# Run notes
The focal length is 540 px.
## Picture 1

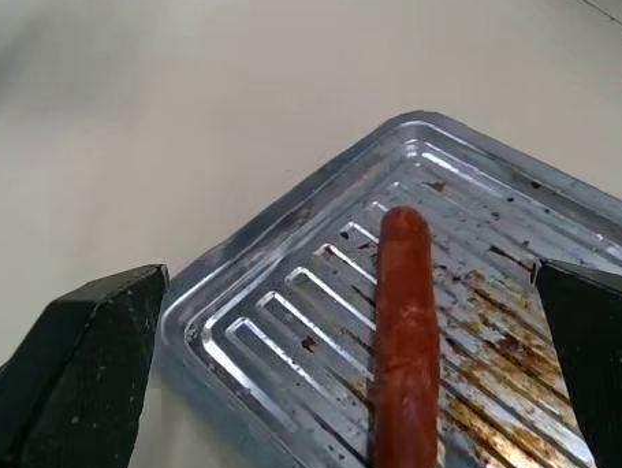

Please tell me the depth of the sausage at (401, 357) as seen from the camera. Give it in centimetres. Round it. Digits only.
15

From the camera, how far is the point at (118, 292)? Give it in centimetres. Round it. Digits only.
8

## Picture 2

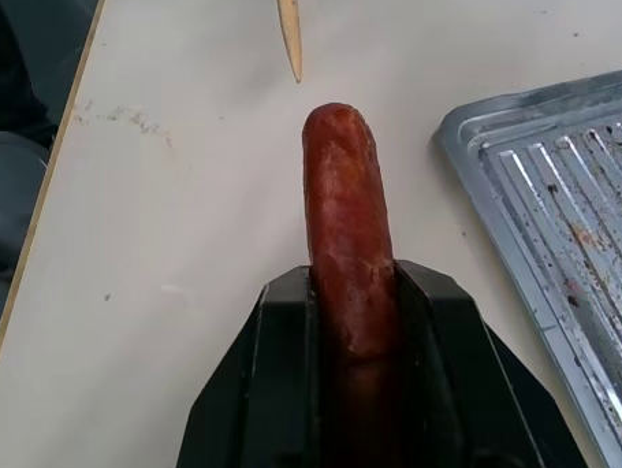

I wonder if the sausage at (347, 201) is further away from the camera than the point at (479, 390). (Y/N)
Y

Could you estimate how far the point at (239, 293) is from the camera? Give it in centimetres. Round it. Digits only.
20

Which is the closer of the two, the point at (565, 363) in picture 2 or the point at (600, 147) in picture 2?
point at (565, 363) in picture 2

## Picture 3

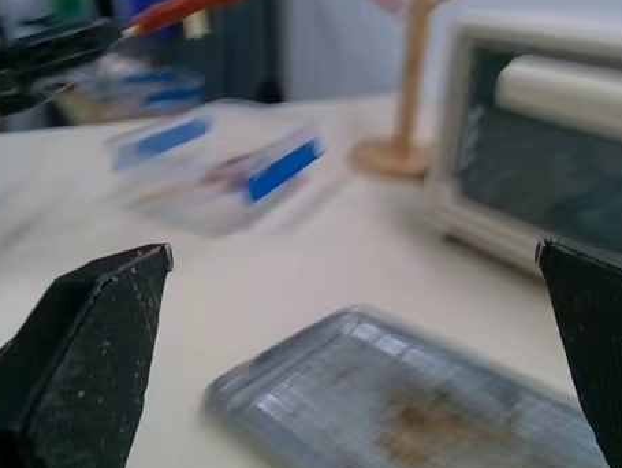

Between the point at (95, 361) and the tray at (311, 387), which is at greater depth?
tray at (311, 387)

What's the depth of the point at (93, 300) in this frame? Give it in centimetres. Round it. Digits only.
7

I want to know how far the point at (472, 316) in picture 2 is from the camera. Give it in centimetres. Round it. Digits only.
7

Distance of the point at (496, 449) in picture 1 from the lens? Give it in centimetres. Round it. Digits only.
14

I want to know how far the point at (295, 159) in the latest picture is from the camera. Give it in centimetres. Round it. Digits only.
51

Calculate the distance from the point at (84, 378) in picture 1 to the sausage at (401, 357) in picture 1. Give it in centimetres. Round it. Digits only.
10

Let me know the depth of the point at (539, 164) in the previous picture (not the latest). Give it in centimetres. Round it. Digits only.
22

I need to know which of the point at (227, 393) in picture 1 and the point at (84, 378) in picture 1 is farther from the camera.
point at (227, 393) in picture 1

